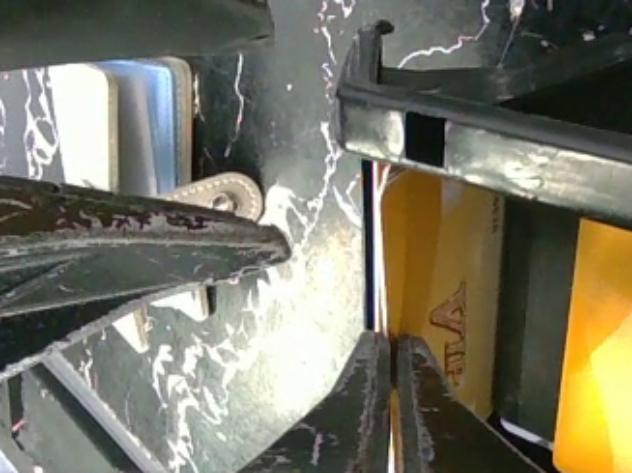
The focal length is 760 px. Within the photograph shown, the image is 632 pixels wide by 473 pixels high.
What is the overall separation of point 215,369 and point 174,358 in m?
0.03

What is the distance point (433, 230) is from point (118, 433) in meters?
0.32

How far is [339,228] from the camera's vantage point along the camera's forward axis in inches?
9.41

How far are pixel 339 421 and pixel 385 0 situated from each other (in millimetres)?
132

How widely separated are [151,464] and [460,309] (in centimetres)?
28.0

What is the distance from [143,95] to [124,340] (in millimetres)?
148

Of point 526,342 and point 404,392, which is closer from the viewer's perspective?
point 404,392

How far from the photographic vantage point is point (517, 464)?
0.269ft

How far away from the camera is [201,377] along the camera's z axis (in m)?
0.33

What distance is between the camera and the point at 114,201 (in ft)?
0.42

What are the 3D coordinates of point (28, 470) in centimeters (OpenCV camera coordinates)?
(-19.6, 16.1, 53.8)

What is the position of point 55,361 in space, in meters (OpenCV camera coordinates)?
(-0.147, 0.072, 0.447)

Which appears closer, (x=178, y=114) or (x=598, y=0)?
(x=598, y=0)

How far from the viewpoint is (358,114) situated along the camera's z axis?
0.347 feet

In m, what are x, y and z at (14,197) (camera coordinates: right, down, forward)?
(-0.044, -0.006, 0.119)

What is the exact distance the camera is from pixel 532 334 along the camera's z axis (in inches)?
7.28

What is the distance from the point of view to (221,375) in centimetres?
32.1

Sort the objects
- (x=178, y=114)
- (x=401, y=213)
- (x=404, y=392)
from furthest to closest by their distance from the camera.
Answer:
(x=178, y=114) → (x=401, y=213) → (x=404, y=392)

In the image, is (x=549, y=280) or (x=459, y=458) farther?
(x=549, y=280)

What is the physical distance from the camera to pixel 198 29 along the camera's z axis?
6.50 inches

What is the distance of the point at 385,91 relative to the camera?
0.339 ft

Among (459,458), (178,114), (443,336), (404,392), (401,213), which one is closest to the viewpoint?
(459,458)

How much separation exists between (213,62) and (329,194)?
0.202ft
